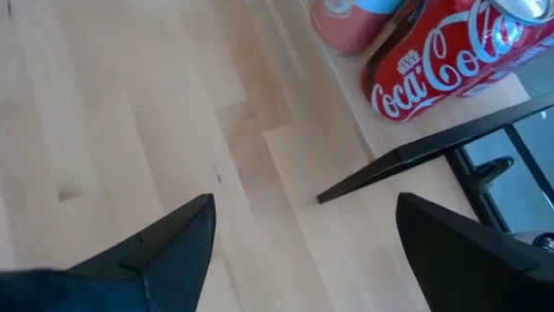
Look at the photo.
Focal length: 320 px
(1) What's the range from the camera to point <187, 250>? Use meters.
Solution: 0.079 m
(2) Which object has the greater depth, point <513, 146> or point <155, 77>?
Solution: Point <513, 146>
(3) I want to know how far point <277, 256> is from the camera. Use meters.
Solution: 0.359 m
(4) Report the depth value at point <476, 231>. Use meters.
Solution: 0.078 m
(5) Point <130, 198> vs point <351, 32>, which is nearer the lens?
Solution: Point <351, 32>
(6) what's the real distance point <155, 77> to point <187, 250>
Use meters.
Solution: 0.360 m
(7) If you stretched a string from point <476, 231> straight to point <351, 32>, how long would it be? Use meters.
Solution: 0.211 m
(8) Can you measure point <130, 198> to point <513, 146>? Use meters.
Solution: 0.532 m
